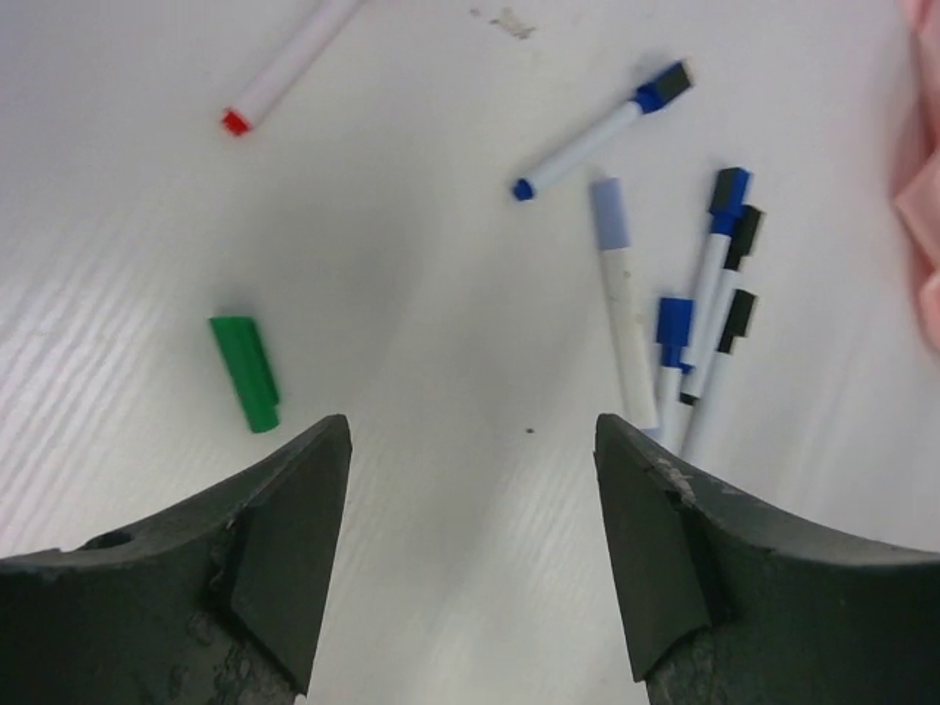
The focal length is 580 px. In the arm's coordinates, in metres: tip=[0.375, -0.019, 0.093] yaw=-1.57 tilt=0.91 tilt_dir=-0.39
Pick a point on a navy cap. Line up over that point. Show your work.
Navy cap: pixel (673, 81)
Spot straight below the gripper: (380, 391)
Error right in the picture ≈ 0.131 m
Error up in the picture ≈ 0.133 m
Picture right, in the arm's axes = (cos(yaw), sin(yaw)) = (cos(-1.57), sin(-1.57)) = (0.001, -1.000)
Picture up, in the arm's axes = (-sin(yaw), cos(yaw)) = (1.000, 0.001)
Move = error right × picture right + error up × picture up = 0.131 × (0.001, -1.000) + 0.133 × (1.000, 0.001) = (0.133, -0.131) m
Target = tip + move = (0.375, -0.019) + (0.133, -0.131) = (0.508, -0.150) m
Length of the move = √(0.133² + (-0.131)²) = 0.187 m
Lined up to begin with (within 0.02 m)? 0.187 ≥ 0.02, so no
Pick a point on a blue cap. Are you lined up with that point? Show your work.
Blue cap: pixel (673, 329)
Spot straight below the gripper: (380, 391)
Error right in the picture ≈ 0.141 m
Error up in the picture ≈ 0.022 m
Picture right, in the arm's axes = (cos(yaw), sin(yaw)) = (cos(-1.57), sin(-1.57)) = (0.001, -1.000)
Picture up, in the arm's axes = (-sin(yaw), cos(yaw)) = (1.000, 0.001)
Move = error right × picture right + error up × picture up = 0.141 × (0.001, -1.000) + 0.022 × (1.000, 0.001) = (0.022, -0.141) m
Target = tip + move = (0.375, -0.019) + (0.022, -0.141) = (0.397, -0.160) m
Length of the move = √(0.022² + (-0.141)²) = 0.143 m
Lined up (within 0.02 m)? 0.143 ≥ 0.02, so no
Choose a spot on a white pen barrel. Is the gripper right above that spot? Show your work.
White pen barrel: pixel (325, 22)
Spot straight below the gripper: (380, 391)
Error right in the picture ≈ -0.020 m
Error up in the picture ≈ 0.130 m
Picture right, in the arm's axes = (cos(yaw), sin(yaw)) = (cos(-1.57), sin(-1.57)) = (0.001, -1.000)
Picture up, in the arm's axes = (-sin(yaw), cos(yaw)) = (1.000, 0.001)
Move = error right × picture right + error up × picture up = -0.020 × (0.001, -1.000) + 0.130 × (1.000, 0.001) = (0.130, 0.020) m
Target = tip + move = (0.375, -0.019) + (0.130, 0.020) = (0.505, 0.001) m
Length of the move = √(0.130² + 0.020²) = 0.132 m
Lined up (within 0.02 m)? 0.132 ≥ 0.02, so no
